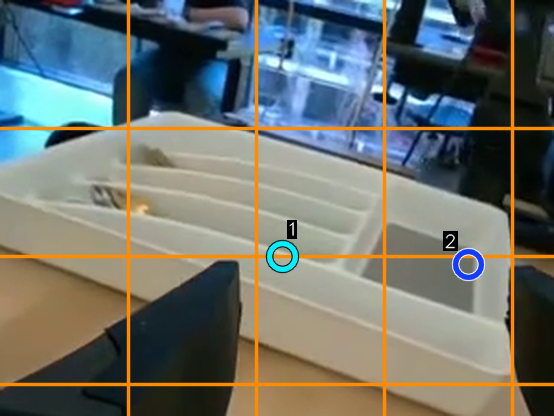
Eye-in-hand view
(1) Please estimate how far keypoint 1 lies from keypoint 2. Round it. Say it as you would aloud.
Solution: twenty-three centimetres
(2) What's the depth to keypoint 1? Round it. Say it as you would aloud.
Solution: forty-two centimetres
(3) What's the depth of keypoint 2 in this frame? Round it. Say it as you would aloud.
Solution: fifty-six centimetres
